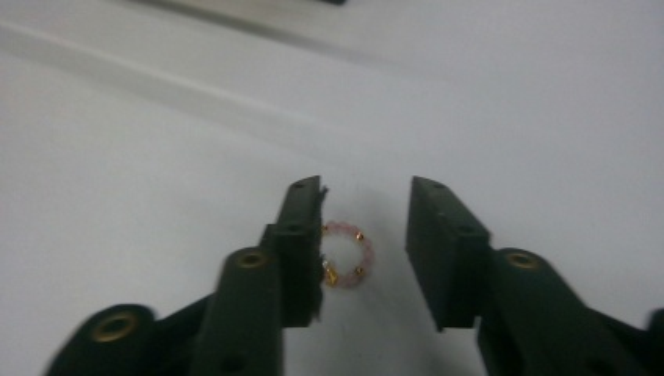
Estimate depth: the point at 462,28. Use centimetres. Return JSON. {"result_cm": 20.7}
How far is the point at 75,141 from the point at 647,229, in centimetres? Return JSON. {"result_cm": 25.8}
Based on this photo, what's the distance between the point at 216,80 and the point at 400,332, in centimetres? Return JSON. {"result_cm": 15.4}
Depth to the point at 516,284, please. Use centimetres. Return JSON. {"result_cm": 6.3}
how about the point at 216,80, is it farther than 40 centimeters from the camera
Return JSON. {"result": false}
Identify the one closer to the camera: the point at 495,126 or the point at 400,332. Return JSON. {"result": "point at 400,332"}
